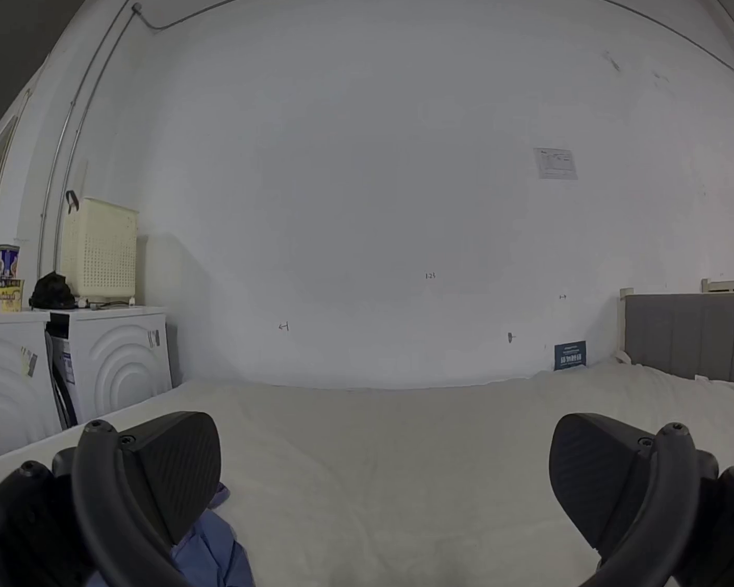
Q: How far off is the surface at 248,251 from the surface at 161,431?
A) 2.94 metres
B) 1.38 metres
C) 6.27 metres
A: B) 1.38 metres
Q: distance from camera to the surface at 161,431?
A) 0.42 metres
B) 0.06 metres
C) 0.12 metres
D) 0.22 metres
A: B) 0.06 metres
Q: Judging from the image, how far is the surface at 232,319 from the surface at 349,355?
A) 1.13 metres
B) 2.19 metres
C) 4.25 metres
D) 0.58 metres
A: D) 0.58 metres
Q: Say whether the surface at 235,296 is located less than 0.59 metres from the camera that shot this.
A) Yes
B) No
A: B) No
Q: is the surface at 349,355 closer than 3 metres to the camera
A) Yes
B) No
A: A) Yes
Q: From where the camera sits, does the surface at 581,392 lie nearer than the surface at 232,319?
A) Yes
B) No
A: A) Yes
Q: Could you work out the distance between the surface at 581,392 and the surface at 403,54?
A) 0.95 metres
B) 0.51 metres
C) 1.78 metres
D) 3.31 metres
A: C) 1.78 metres
